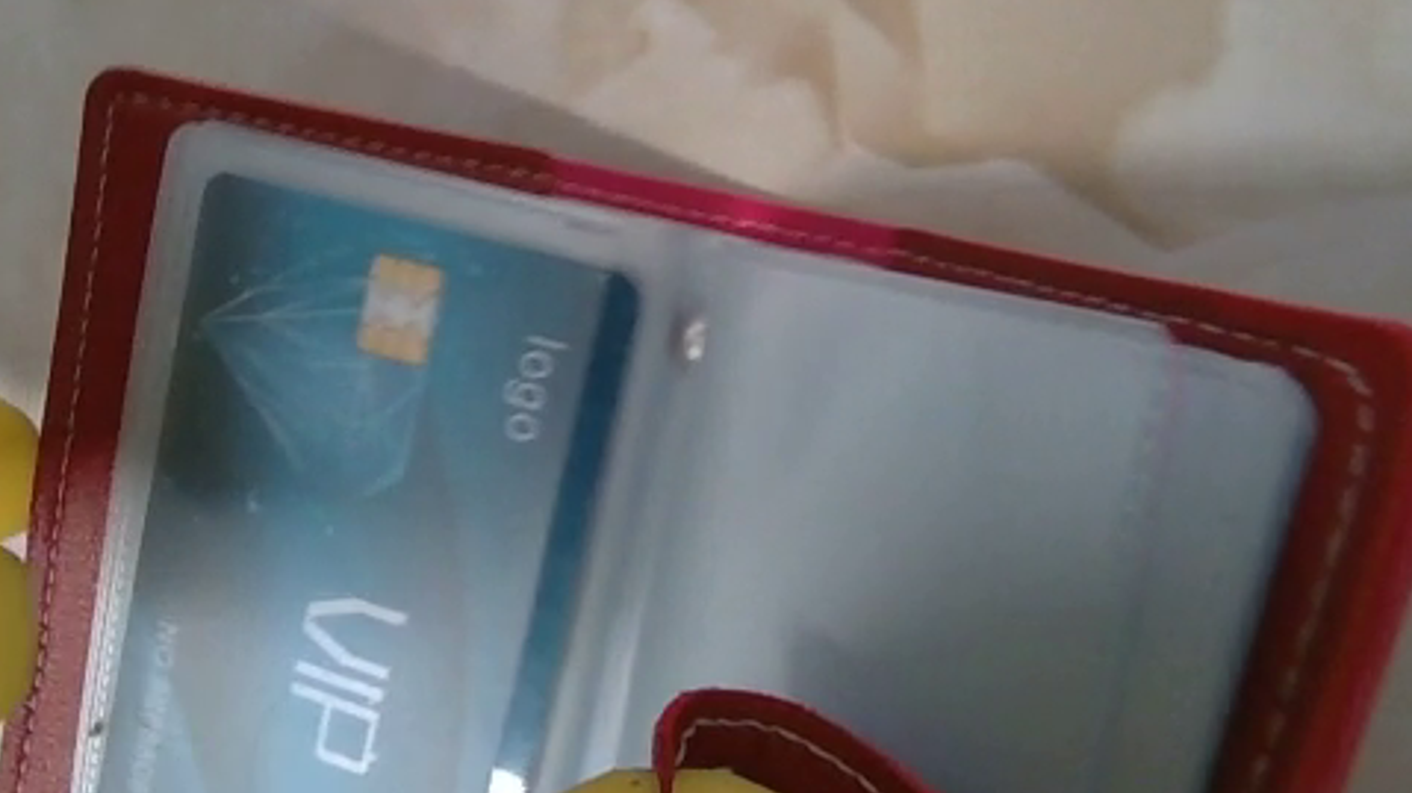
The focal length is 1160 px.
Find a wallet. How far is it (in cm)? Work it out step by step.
Position in the image: (458, 449)
Endpoints: (38, 467), (1359, 732)
Size in pixels = sqrt((1359 - 38)**2 + (732 - 467)**2) = 1347 px
Physical size ~ 14.5 cm
Depth = focal length * physical size / size in pixels = 1160 * 14.5 / 1347 = 12.5 cm
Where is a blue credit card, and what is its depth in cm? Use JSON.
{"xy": [390, 396], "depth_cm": 12.7}
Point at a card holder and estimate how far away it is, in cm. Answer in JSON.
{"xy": [1366, 405], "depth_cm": 9.6}
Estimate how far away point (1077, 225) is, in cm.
11.2
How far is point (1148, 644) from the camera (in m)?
0.098
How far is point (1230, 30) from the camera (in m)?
0.105
